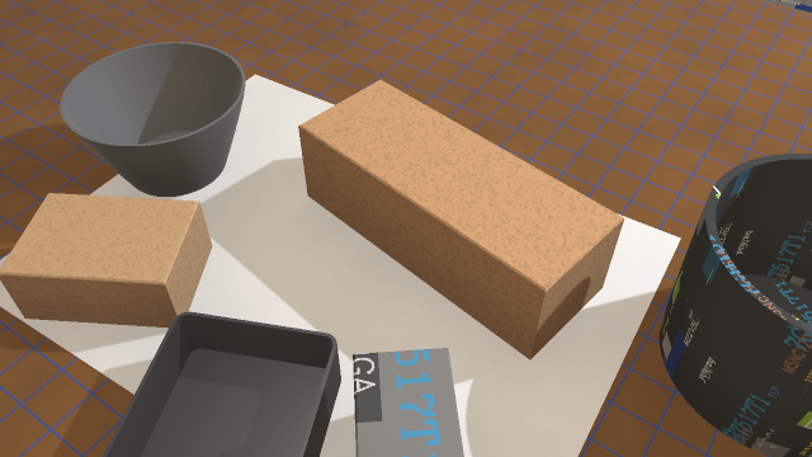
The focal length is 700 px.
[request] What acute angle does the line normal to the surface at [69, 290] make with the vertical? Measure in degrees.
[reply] 90
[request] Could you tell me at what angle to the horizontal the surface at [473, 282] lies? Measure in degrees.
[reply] 90
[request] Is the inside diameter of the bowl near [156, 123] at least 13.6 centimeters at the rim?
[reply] No
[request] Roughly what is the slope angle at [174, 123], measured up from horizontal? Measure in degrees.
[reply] 67
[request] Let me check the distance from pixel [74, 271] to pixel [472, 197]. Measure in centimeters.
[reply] 17.1
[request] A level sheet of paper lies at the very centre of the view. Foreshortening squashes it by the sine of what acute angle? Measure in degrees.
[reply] 46
